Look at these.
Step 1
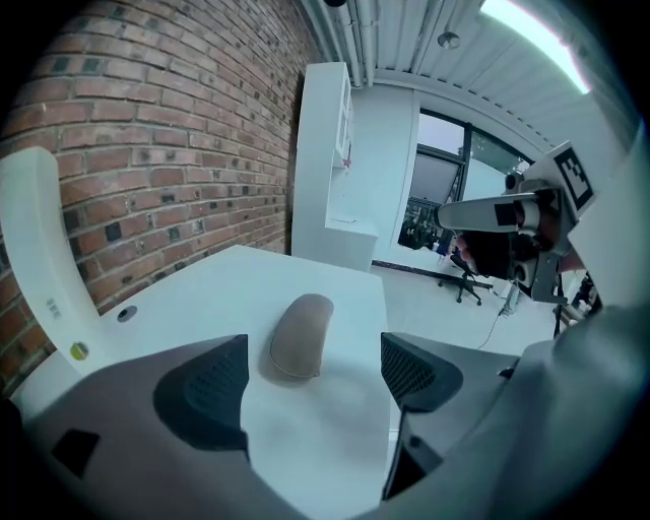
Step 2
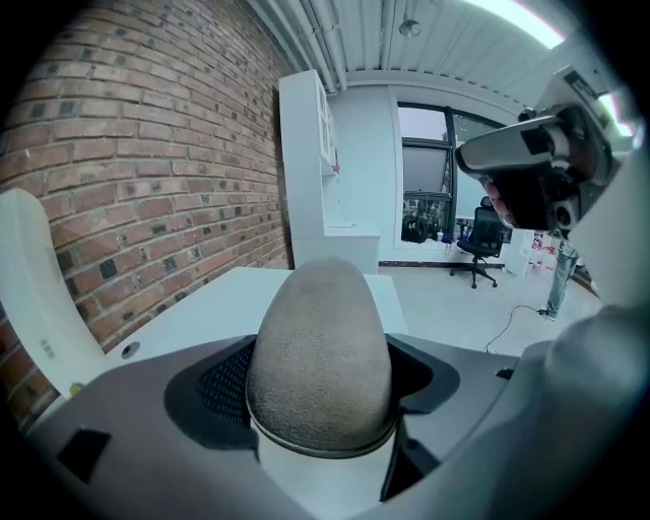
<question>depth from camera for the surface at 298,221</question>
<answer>Estimated at 100.1 cm.</answer>
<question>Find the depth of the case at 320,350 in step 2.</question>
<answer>Somewhere near 7.8 cm.</answer>
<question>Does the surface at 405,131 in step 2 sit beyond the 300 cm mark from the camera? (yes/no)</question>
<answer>no</answer>
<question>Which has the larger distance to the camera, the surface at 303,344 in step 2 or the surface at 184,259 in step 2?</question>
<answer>The surface at 184,259 in step 2 is farther.</answer>
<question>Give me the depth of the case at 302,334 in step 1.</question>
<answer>Depth: 19.8 cm.</answer>
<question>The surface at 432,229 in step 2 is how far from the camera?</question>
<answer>218.5 cm, roughly.</answer>
